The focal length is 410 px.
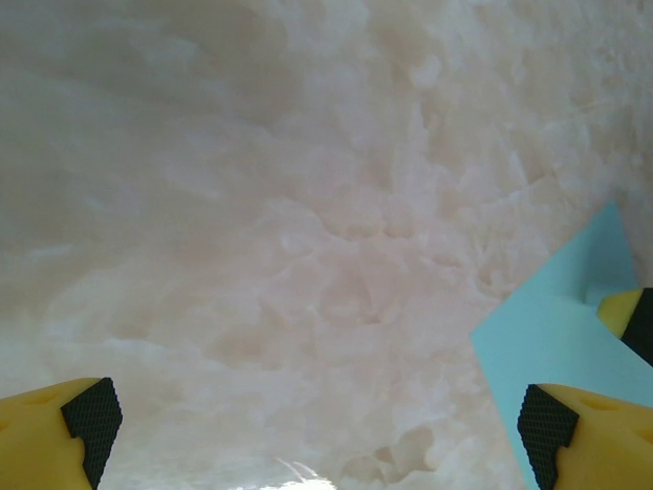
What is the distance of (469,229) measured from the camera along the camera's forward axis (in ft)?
0.793

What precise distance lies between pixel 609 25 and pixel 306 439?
1.220ft

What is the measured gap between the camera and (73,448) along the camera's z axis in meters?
0.078

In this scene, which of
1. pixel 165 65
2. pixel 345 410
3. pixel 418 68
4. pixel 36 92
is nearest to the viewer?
pixel 36 92

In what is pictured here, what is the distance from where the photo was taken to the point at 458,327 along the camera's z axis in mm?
237

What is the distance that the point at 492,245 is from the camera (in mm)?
252

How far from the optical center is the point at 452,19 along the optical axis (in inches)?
9.28

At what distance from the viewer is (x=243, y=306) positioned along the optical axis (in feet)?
0.561

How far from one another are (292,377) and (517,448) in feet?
0.577

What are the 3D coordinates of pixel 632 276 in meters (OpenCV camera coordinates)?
(0.254, 0.026, 0.344)

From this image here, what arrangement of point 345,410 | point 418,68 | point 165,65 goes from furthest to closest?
point 418,68 → point 345,410 → point 165,65

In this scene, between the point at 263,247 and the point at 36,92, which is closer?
the point at 36,92

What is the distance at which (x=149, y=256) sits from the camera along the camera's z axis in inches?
5.98

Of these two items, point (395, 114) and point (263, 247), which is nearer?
point (263, 247)

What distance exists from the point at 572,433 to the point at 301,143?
0.147 metres

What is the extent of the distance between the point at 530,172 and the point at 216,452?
0.247 metres

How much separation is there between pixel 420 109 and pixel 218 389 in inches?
6.76

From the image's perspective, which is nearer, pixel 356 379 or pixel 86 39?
pixel 86 39

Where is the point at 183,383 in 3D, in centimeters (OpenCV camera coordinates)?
(-5.6, 5.4, 15.8)

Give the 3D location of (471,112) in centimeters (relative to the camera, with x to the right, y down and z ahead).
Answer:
(8.5, -7.7, 24.3)

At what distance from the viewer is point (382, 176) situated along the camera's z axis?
20.9 centimetres

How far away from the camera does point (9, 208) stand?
130mm

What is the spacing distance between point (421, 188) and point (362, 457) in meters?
0.141
